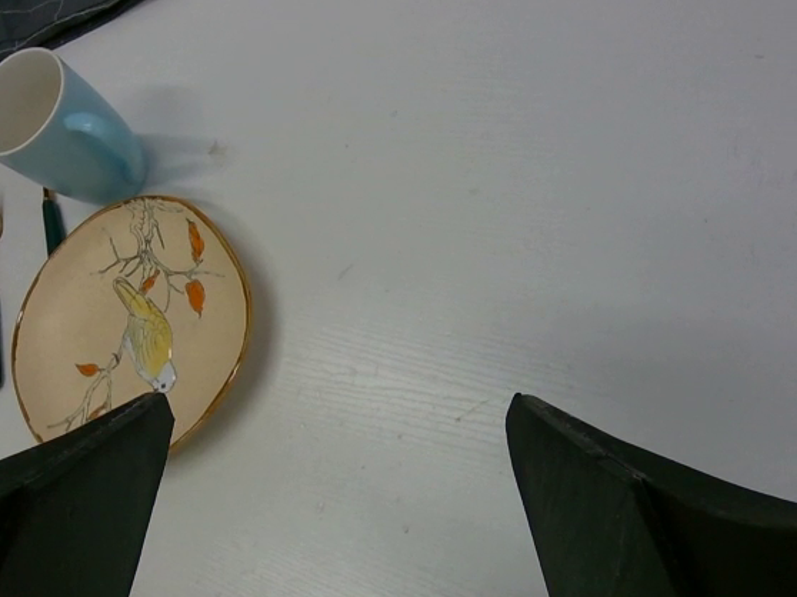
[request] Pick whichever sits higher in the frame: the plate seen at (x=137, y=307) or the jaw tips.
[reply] In the frame, the plate seen at (x=137, y=307) appears higher than the jaw tips.
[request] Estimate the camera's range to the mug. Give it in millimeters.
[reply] 371 millimeters or so.
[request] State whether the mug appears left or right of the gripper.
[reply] Going by the photo, left.
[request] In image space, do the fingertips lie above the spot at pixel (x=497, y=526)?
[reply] Yes.
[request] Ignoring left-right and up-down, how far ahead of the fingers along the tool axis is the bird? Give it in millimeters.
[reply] 174 millimeters forward.
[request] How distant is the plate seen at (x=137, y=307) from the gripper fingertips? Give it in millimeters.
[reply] 298 millimeters away.
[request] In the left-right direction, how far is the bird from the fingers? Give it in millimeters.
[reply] 134 millimeters left or so.
